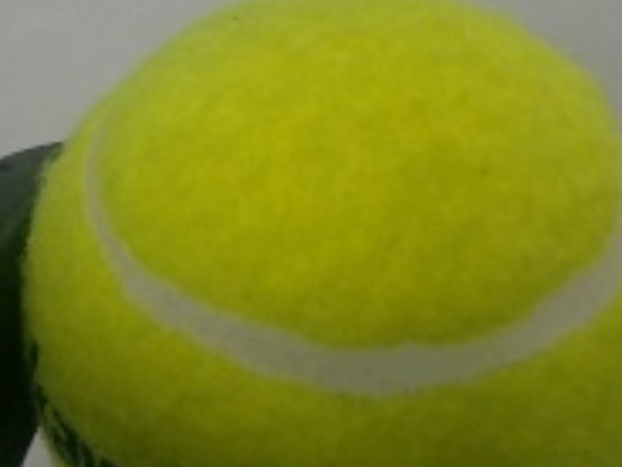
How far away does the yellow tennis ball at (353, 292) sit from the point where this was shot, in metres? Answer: 0.060 metres
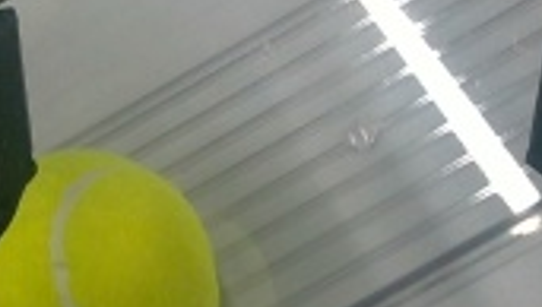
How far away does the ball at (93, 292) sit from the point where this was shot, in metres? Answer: 0.142 metres
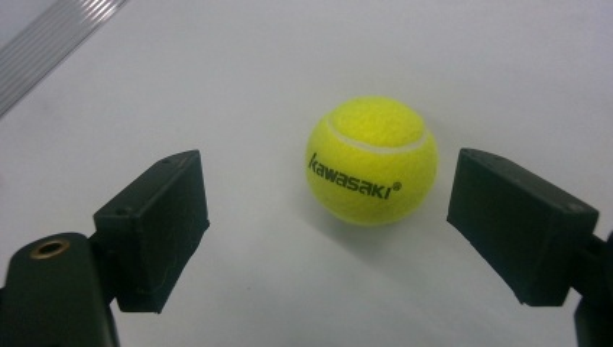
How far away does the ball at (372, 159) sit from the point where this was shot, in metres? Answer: 0.134 metres
